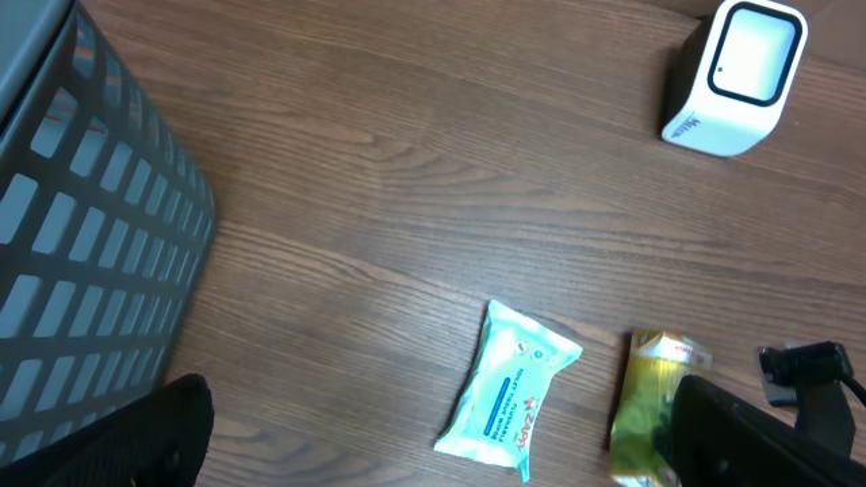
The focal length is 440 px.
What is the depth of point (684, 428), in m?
0.088
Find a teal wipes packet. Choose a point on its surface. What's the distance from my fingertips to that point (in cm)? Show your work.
Where the fingertips would meet: at (431, 400), depth ≈ 9.5 cm
Teal wipes packet: at (524, 352), depth ≈ 37.3 cm
Ahead = object depth - fingertip depth = 37.3 - 9.5 = 27.8 cm
Right of the fingertips ≈ 7.6 cm
Down from the fingertips ≈ 5.7 cm
Distance = √(ahead² + right² + down²) = √(27.8² + 7.6² + 5.7²) = 29.4 cm
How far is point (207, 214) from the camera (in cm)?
36.2
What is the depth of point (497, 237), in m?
0.420
